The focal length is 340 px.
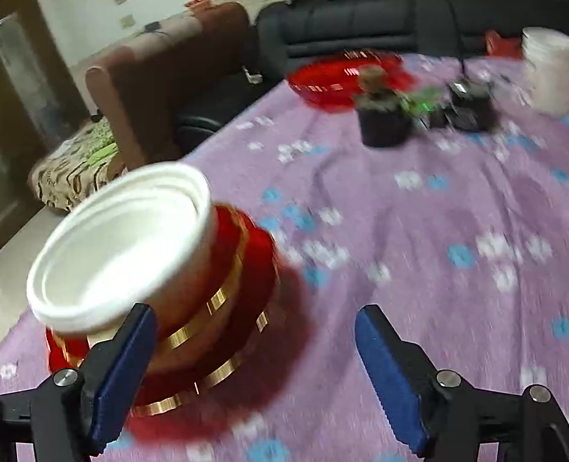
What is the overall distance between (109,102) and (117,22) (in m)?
1.498

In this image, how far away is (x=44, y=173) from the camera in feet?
6.504

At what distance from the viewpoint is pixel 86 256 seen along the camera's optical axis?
0.234m

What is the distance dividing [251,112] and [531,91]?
45.9 centimetres

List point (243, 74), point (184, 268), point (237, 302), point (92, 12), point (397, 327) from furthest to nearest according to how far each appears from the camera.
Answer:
1. point (92, 12)
2. point (243, 74)
3. point (397, 327)
4. point (237, 302)
5. point (184, 268)

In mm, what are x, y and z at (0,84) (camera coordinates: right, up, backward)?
(-2397, 1238, -1969)

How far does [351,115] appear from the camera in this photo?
0.481 meters

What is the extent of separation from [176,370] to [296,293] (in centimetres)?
11.8

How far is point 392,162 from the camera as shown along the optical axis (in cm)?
36.5

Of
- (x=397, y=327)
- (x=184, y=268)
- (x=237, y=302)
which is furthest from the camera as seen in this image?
(x=397, y=327)

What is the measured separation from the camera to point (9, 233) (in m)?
2.260

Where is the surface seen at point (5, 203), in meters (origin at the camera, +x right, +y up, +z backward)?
(-2.379, 0.211, -2.212)

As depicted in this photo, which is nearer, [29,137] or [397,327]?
[397,327]

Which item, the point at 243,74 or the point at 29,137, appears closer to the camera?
the point at 243,74

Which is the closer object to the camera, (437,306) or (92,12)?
(437,306)

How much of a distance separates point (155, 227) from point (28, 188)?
3072 millimetres

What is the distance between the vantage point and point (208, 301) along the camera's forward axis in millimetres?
184

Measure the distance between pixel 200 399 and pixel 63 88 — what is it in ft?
11.225

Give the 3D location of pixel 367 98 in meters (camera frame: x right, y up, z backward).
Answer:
(0.103, 0.160, -0.387)

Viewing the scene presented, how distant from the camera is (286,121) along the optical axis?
513 millimetres

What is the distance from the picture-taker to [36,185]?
207.1 cm

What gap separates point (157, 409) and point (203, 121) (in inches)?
51.66

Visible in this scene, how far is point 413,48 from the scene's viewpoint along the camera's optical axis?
1.201 meters
